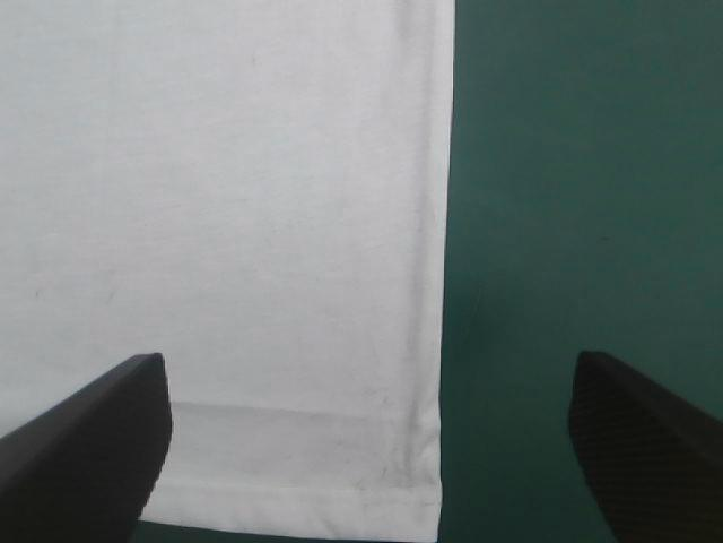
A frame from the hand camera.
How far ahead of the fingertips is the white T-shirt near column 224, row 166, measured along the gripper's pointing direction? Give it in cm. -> ~14.7 centimeters
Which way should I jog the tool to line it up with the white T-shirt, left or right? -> left
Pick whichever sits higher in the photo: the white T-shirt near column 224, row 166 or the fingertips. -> the white T-shirt near column 224, row 166
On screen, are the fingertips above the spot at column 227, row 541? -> yes
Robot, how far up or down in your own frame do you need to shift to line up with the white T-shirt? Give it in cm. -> 1.7 centimeters up
